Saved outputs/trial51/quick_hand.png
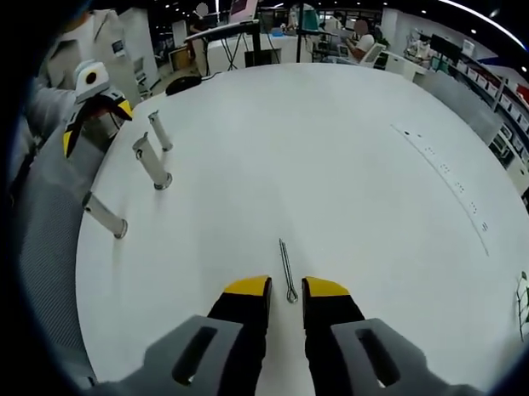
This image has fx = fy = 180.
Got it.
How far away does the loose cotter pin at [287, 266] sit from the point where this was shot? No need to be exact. 136 mm
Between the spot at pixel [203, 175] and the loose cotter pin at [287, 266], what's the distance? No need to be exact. 137 mm
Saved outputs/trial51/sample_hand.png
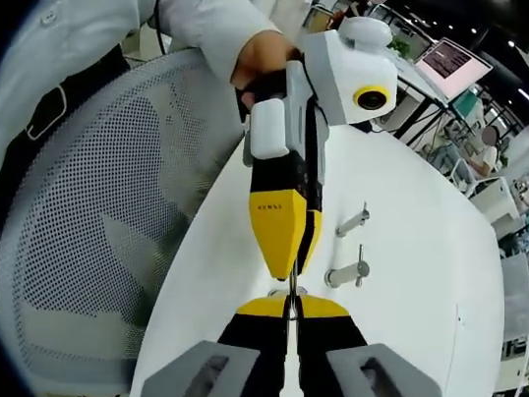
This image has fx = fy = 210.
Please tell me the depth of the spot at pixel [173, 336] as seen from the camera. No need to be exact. 170 mm
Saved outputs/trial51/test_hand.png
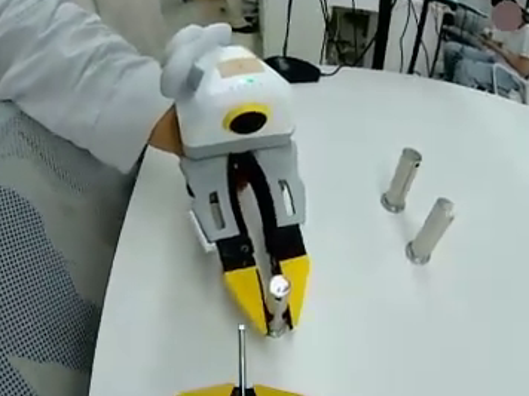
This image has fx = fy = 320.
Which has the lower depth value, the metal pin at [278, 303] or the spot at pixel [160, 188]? the metal pin at [278, 303]
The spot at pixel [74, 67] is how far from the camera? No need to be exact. 222 mm
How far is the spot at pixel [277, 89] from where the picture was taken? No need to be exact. 172 mm
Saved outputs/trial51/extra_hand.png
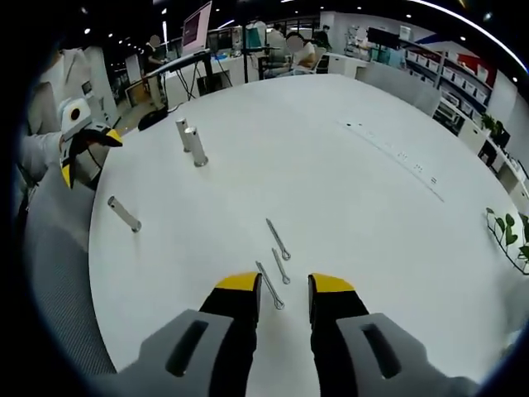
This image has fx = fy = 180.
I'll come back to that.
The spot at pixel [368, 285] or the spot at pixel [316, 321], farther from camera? the spot at pixel [368, 285]
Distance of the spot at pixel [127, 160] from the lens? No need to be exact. 305 mm
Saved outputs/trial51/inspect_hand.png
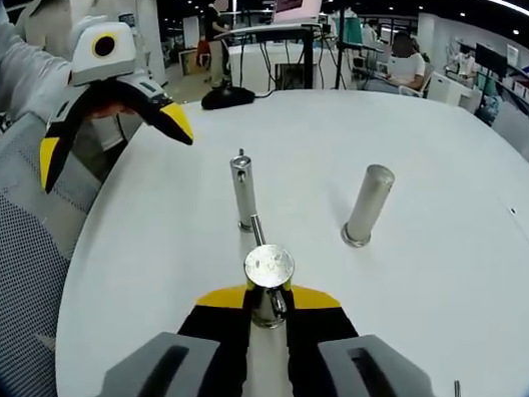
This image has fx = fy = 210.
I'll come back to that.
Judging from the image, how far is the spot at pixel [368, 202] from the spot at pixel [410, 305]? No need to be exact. 86 mm
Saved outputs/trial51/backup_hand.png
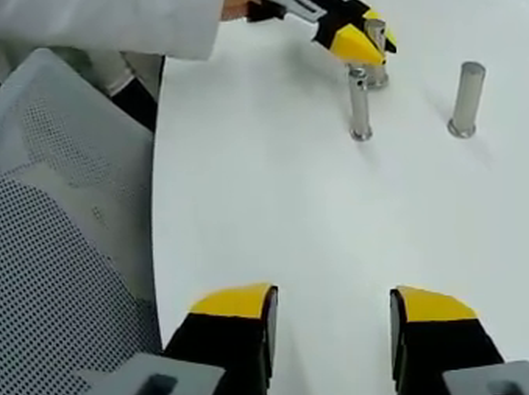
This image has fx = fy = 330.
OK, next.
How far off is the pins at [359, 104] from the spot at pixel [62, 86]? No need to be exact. 281 mm
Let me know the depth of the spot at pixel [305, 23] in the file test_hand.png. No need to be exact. 1698 mm
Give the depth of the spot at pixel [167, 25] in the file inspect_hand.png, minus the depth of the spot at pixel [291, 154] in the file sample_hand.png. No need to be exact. 3421 mm
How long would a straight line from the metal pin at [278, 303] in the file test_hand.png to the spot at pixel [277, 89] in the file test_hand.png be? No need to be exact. 123 mm
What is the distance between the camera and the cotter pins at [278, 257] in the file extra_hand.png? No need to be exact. 173 mm
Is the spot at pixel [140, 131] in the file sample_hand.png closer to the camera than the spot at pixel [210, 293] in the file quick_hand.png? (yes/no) no
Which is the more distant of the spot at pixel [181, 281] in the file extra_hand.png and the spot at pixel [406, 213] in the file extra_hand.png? the spot at pixel [406, 213] in the file extra_hand.png
